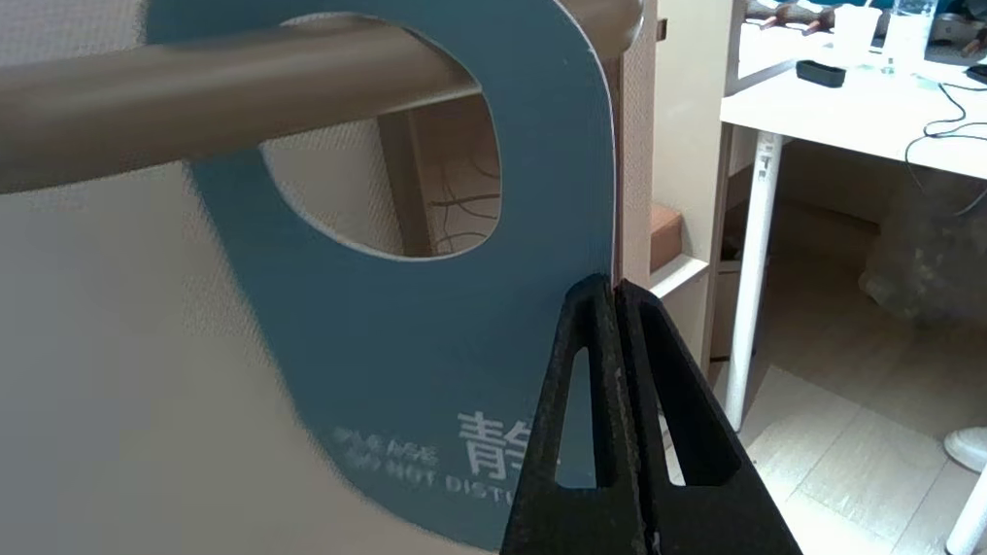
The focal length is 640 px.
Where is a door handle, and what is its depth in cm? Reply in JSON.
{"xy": [176, 88], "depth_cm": 9.2}
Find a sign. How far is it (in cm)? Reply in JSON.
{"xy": [399, 352], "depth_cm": 16.9}
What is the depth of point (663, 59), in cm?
102.7
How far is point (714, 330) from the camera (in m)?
1.537
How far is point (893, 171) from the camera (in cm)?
194.3
